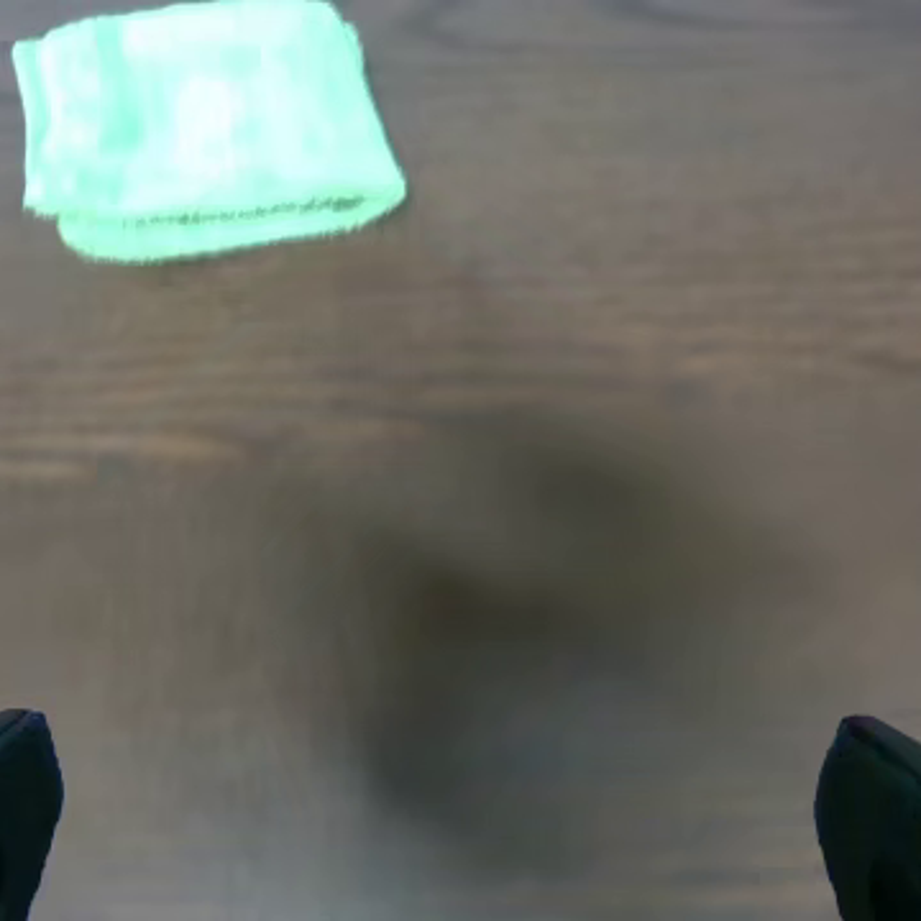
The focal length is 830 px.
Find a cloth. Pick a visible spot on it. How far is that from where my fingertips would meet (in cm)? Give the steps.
Where the fingertips would meet: at (422, 755), depth ≈ 9.5 cm
Cloth: at (205, 131), depth ≈ 36.0 cm
Forward = object depth − fingertip depth = 36.0 − 9.5 = 26.5 cm
Right of the fingertips ≈ -9.7 cm
Down from the fingertips ≈ -17.7 cm
Distance = √(forward² + right² + down²) = √(26.5² + (-9.7)² + (-17.7)²) = 33.3 cm
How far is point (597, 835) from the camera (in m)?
0.25
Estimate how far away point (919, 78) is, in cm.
39.9
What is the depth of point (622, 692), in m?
0.27
